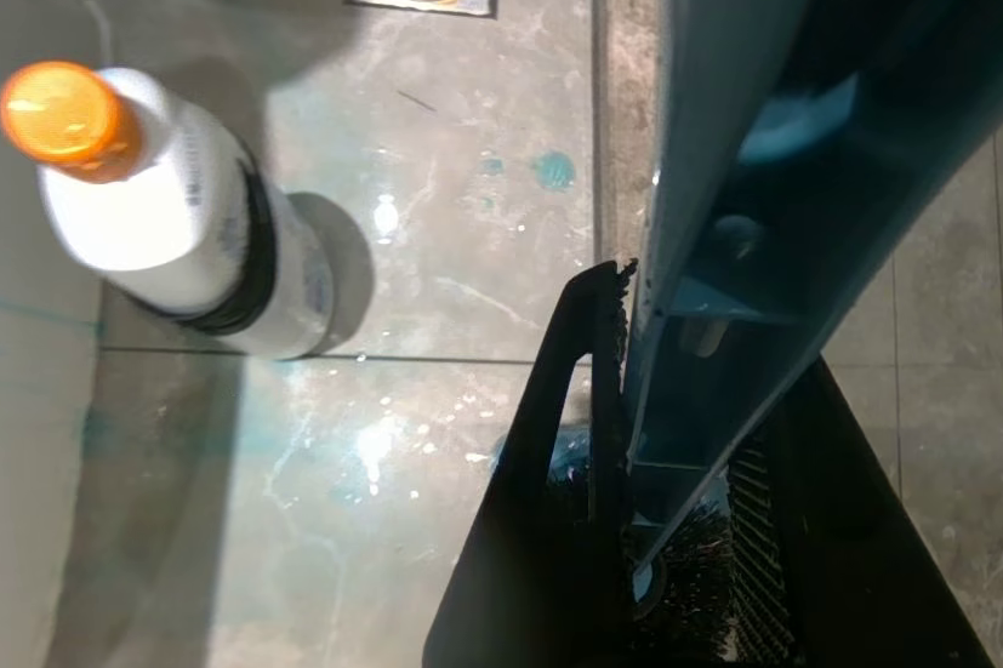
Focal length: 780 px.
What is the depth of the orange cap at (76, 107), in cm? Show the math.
Physical size ≈ 3.3 cm
Edge pixels: (52, 165), (92, 71)
Size in the image = √((92 - 52)² + (165 - 71)²) = 102 px
Distance = focal length × physical size / size in the image = 780 × 3.3 / 102 = 25.2 cm
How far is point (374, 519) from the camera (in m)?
0.459
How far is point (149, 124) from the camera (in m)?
0.274
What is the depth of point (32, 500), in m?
0.432
